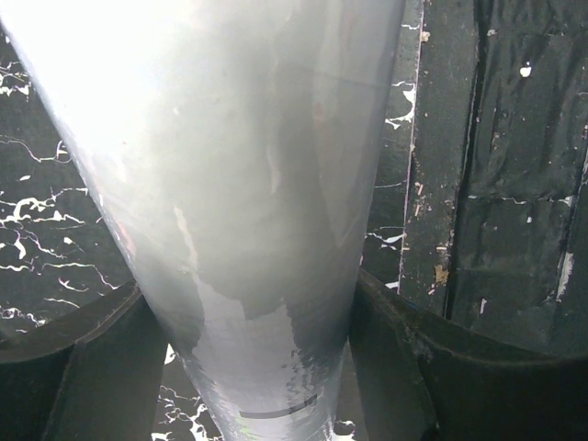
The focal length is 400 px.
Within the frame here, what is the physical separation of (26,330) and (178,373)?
0.478 feet

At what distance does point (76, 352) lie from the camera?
69 mm

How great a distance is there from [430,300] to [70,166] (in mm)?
285

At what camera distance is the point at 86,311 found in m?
0.091

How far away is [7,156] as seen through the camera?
0.298m

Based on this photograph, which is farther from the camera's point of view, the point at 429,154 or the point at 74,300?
the point at 74,300

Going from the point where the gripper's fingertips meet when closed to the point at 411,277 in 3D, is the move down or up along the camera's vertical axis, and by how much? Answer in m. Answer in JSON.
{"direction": "down", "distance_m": 0.021}

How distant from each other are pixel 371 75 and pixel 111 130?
4.2 cm

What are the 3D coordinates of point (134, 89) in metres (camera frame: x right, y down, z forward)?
(-0.022, -0.018, 0.054)

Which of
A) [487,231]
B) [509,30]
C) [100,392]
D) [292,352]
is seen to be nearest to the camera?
[100,392]

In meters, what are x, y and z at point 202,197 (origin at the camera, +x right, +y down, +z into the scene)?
(-0.015, -0.004, 0.064)

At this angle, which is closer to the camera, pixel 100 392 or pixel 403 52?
pixel 100 392

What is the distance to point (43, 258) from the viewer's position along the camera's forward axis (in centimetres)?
31.5

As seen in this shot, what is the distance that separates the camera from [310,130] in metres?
0.062

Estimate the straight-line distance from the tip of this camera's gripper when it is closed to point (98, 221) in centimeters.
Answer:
20.7

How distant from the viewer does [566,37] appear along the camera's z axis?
0.778 ft

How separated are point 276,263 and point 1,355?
1.95 inches

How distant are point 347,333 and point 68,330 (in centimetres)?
8.3

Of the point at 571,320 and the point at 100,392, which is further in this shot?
the point at 571,320

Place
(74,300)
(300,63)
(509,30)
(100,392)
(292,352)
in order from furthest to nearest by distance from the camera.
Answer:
(74,300), (509,30), (292,352), (100,392), (300,63)

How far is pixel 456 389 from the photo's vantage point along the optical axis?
0.211 feet

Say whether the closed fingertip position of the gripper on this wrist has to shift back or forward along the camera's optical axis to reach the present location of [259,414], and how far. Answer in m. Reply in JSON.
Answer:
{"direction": "back", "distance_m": 0.022}

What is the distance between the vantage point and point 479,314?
282mm

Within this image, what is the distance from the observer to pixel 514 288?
27.3 cm

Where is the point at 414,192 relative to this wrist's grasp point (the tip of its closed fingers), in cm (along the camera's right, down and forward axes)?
(9.3, -3.8, 12.3)

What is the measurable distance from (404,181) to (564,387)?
0.225 meters

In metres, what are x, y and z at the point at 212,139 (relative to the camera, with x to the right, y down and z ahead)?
(-0.012, -0.012, 0.058)
